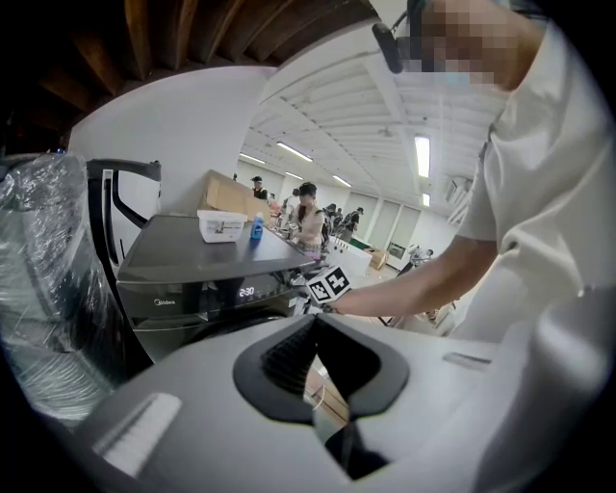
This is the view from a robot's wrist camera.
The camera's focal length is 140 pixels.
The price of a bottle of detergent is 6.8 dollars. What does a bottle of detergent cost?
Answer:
A bottle of detergent costs 6.8 dollars.
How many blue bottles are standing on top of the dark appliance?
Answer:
There is one blue bottle on top of it.
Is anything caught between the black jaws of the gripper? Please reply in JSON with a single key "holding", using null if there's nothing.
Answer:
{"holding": null}
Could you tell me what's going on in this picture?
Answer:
A person in a white top reaches towards the front of a dark Midea appliance in a large white room, with other people busy in the background.
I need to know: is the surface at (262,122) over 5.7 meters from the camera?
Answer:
Nope
